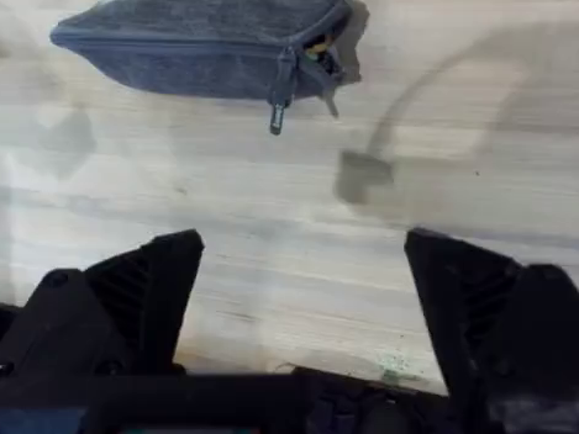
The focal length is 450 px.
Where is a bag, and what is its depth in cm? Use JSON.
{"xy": [203, 45], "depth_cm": 31.2}
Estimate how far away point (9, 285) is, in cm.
54.7
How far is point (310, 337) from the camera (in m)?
0.442
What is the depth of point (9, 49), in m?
0.459
